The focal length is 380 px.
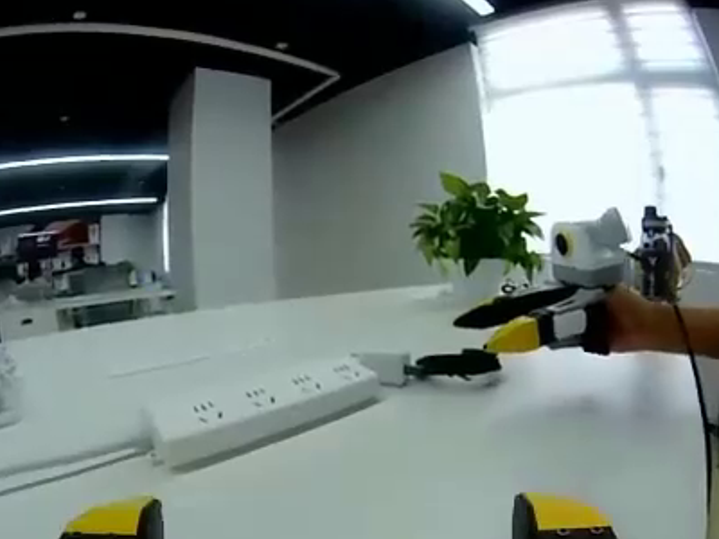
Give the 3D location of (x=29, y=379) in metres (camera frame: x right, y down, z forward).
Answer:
(-0.461, 0.137, 0.368)

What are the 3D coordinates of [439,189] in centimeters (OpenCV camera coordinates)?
(59.5, -60.2, 275.8)

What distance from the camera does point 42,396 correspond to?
31.4 centimetres

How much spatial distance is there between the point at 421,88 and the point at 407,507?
312.2cm

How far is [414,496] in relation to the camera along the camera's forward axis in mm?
185

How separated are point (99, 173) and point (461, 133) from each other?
4.807 metres

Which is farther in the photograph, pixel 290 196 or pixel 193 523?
pixel 290 196

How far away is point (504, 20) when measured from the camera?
2.170m

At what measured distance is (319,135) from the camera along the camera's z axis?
12.155 ft

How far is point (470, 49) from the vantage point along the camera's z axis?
2463 mm

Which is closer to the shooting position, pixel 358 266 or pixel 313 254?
pixel 358 266

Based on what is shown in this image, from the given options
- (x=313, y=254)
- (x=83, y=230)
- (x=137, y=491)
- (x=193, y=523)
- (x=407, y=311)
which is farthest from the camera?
(x=83, y=230)

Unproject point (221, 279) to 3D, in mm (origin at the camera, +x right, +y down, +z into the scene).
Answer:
(-1054, 60, 2805)

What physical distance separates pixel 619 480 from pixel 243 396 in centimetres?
27.3

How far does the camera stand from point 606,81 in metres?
1.800

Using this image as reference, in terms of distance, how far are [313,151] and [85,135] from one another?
2722 mm

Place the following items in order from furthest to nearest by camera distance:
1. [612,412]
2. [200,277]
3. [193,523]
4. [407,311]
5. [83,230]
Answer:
[83,230], [200,277], [407,311], [612,412], [193,523]

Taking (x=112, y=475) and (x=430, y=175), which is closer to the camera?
(x=112, y=475)

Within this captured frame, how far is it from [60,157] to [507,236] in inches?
191.75

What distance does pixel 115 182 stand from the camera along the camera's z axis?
4.608 meters

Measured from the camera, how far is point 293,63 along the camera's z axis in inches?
112.52

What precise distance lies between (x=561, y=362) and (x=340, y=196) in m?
3.205

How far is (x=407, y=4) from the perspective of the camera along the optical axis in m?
2.255
